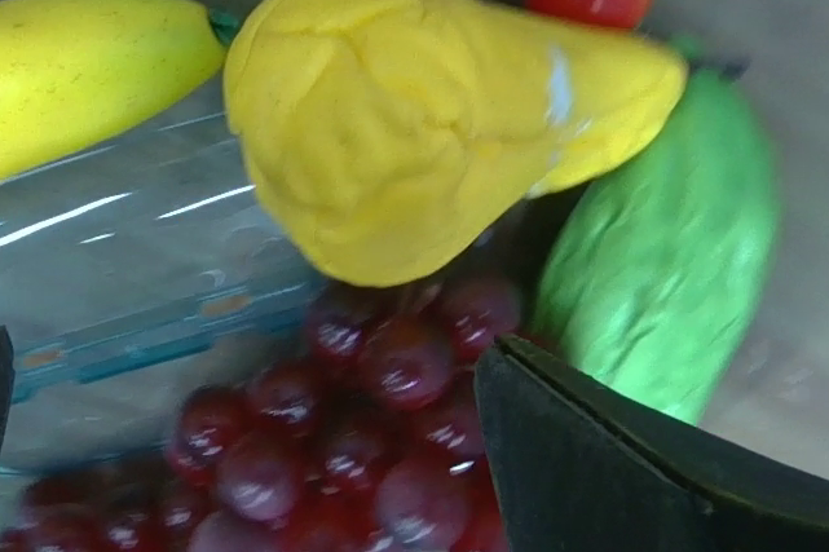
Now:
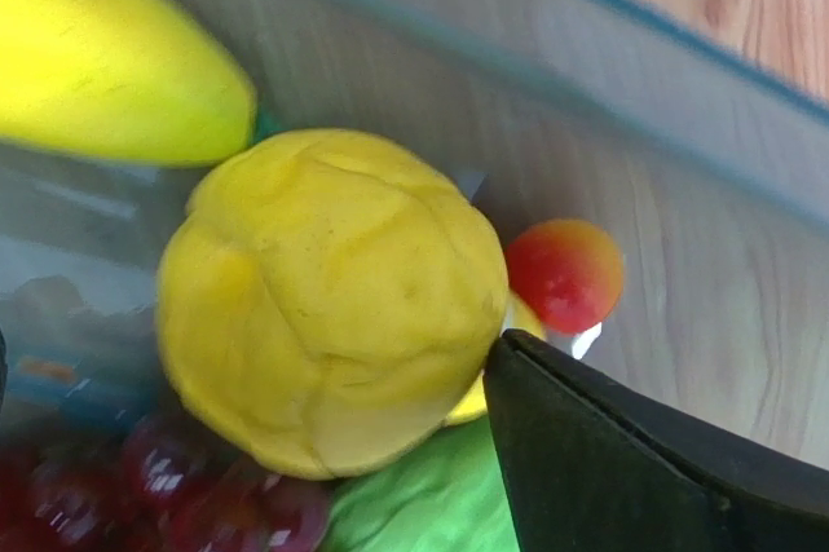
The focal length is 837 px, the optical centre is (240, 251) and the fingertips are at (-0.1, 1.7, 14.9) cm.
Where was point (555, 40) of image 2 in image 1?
out of view
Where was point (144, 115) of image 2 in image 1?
[116, 82]
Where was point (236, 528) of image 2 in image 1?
[407, 350]
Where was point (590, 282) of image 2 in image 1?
out of view
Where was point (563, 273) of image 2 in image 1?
out of view
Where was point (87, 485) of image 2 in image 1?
[292, 373]
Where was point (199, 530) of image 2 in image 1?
[382, 364]
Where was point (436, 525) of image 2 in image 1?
[632, 247]
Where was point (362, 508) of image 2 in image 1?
[567, 268]
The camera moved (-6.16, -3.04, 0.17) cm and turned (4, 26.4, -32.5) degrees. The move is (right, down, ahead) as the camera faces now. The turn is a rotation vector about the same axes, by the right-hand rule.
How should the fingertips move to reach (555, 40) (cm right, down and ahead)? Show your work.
In image 1: out of view, so can't triangulate
Depth ≈ 17.3 cm
Right of the camera = (x - centre x) * depth / focal length = (555 - 240) * 17.3 / 837 = 6.5 cm
Down from the camera = (y - centre y) * depth / focal length = (40 - 251) * 17.3 / 837 = -4.4 cm
Offset = (right, down, depth) - fingertips = (6.5, -4.4, 17.3) - (-0.1, 1.7, 14.9) = (6.6, -6.1, 2.4) cm
If I closed now, would that point be between the fingertips? no
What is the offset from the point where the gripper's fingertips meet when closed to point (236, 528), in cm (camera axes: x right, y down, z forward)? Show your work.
In image 1: (407, 350)
Lens distortion: small
Corrected for the turn = (407, 350) rotated by (-4, -26.4, 32.5) degrees = (-67, 378)
Parallax in x = -67 - 236 = -303 px
Pixels from centre = -67 - 240 = -307 px
Depth = (focal length * move right - pixels from centre * move ahead) / parallax = (837 * (-6.16) - (-307) * 0.17) / (-303) = (-5155.92 - (-52.19)) / (-303) = -5103.73 / (-303) = 16.8 cm
Right of the camera = (x - centre x) * depth / focal length = (236 - 240) * 16.8 / 837 = -0.1 cm
Down from the camera = (y - centre y) * depth / focal length = (528 - 251) * 16.8 / 837 = 5.6 cm
Offset = (right, down, depth) - fingertips = (-0.1, 5.6, 16.8) - (-0.1, 1.7, 14.9) = (0.0, 3.9, 1.9) cm
If I closed now, would that point be between the fingertips? no
